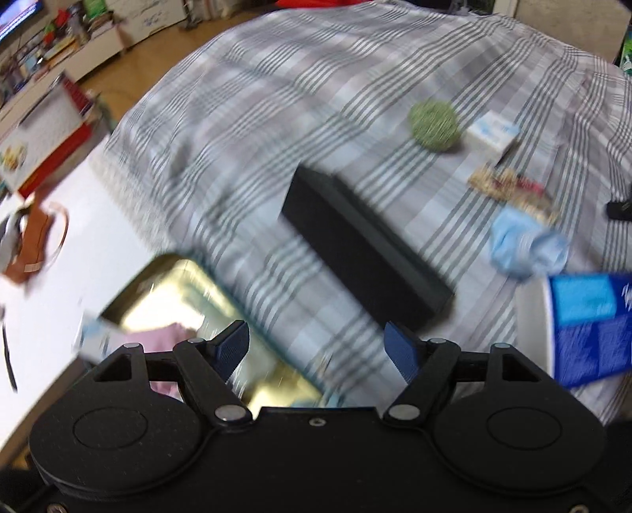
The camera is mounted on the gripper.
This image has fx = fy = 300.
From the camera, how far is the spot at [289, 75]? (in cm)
I'd say 37.2 centimetres.

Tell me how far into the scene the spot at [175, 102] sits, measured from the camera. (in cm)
It's about 39.9 centimetres away.

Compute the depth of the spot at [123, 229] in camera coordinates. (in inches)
Estimated at 15.7 inches.

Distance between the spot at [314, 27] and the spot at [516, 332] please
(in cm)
roughly 57.0 centimetres

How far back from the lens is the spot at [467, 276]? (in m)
Close to 0.238 metres.

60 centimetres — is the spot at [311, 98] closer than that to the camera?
yes

